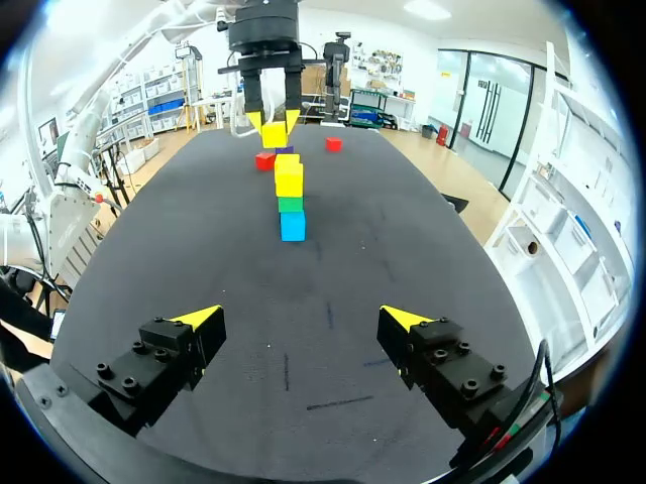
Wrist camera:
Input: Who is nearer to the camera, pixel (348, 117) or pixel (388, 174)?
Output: pixel (388, 174)
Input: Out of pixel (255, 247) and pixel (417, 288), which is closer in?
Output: pixel (417, 288)
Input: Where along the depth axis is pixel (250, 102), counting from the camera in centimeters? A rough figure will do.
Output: 23 cm
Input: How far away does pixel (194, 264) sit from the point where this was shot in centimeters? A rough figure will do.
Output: 24 cm
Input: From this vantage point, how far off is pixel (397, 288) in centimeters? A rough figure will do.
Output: 23 cm
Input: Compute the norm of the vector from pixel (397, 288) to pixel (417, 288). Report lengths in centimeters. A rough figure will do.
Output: 3 cm
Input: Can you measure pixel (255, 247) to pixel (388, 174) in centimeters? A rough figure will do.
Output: 33 cm
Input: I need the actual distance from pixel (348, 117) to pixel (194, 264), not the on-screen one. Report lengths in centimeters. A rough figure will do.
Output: 397 cm
